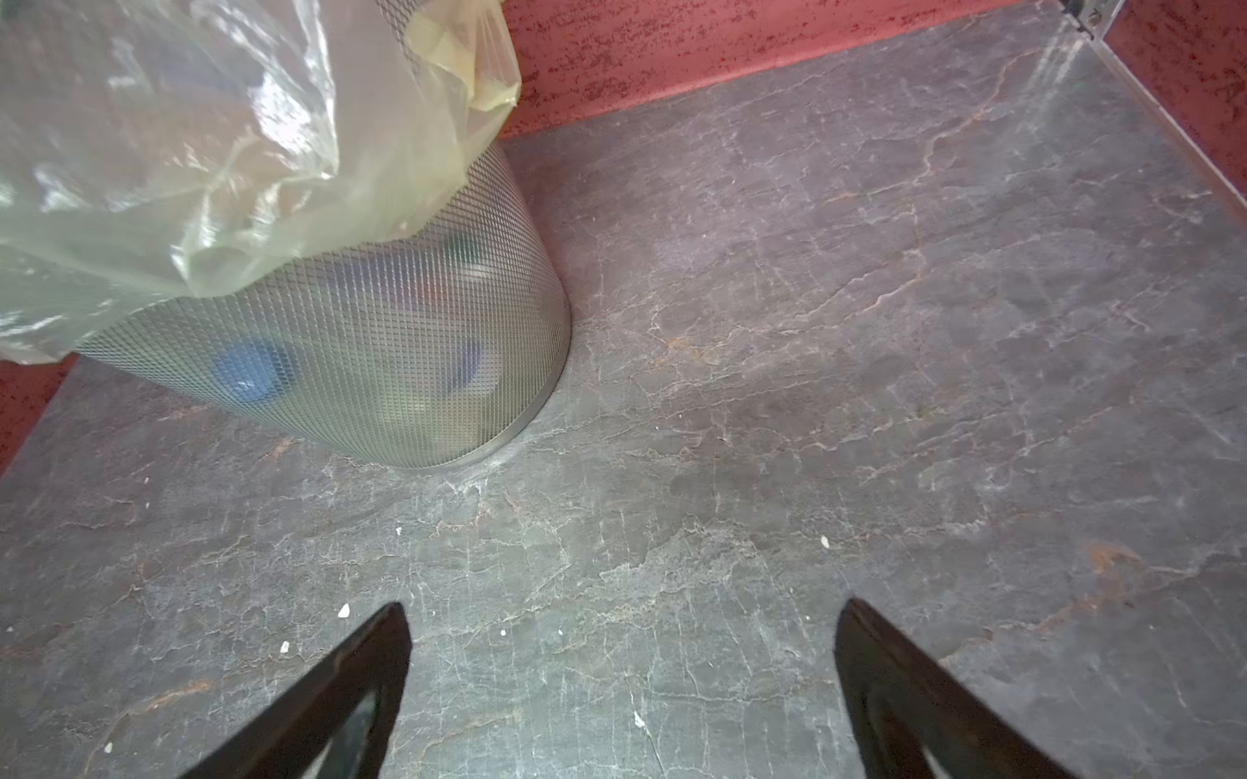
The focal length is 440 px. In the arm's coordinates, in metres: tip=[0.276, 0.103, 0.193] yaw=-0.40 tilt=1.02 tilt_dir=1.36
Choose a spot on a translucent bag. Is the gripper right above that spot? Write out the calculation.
Translucent bag: at (223, 139)
Going straight down, the gripper lands at: (706, 640)
Error right in the image ≈ -0.084 m
Error up in the image ≈ 0.104 m
Image right, in the arm's axes = (cos(yaw), sin(yaw)) = (cos(-0.40), sin(-0.40)) = (0.921, -0.389)
Image up, in the arm's axes = (-sin(yaw), cos(yaw)) = (0.389, 0.921)
Move = error right × image right + error up × image up = -0.084 × (0.921, -0.389) + 0.104 × (0.389, 0.921) = (-0.037, 0.128) m
New position = tip + move = (0.276, 0.103) + (-0.037, 0.128) = (0.239, 0.231) m
Distance to move = √((-0.037)² + 0.128²) = 0.133 m
Lined up (within 0.02 m)? 0.133 ≥ 0.02, so no
